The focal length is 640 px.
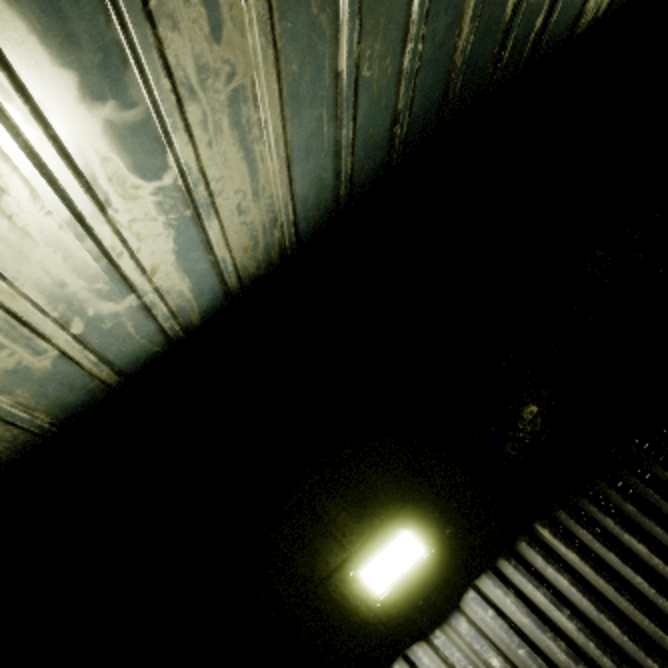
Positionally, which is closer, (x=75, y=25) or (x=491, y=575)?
(x=75, y=25)

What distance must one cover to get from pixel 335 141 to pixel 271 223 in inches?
24.3

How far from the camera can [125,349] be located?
13.0ft

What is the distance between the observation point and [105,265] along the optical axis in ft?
10.5

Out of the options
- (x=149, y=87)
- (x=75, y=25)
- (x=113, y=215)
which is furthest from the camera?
(x=113, y=215)

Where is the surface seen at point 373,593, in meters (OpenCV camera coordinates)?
(0.26, 1.63, 3.84)

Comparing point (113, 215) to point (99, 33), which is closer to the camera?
point (99, 33)

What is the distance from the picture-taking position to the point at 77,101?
239 cm

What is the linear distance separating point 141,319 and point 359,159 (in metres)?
1.66

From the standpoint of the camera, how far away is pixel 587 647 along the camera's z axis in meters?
3.44

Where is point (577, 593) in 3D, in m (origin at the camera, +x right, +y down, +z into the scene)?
(1.50, 1.60, 3.63)

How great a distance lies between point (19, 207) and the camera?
2.57 m

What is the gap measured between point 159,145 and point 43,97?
0.59 metres

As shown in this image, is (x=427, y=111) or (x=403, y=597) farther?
(x=427, y=111)

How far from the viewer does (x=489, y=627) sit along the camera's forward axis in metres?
3.65

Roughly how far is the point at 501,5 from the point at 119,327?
291 centimetres

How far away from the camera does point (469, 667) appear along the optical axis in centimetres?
355

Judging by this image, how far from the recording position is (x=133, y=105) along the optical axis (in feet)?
8.45

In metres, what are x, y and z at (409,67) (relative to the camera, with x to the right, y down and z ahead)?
(0.45, -1.47, 3.76)

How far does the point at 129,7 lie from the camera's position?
226cm

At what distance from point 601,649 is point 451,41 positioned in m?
3.65

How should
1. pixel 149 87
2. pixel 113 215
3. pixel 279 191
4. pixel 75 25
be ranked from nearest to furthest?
1. pixel 75 25
2. pixel 149 87
3. pixel 113 215
4. pixel 279 191

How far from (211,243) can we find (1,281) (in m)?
1.17
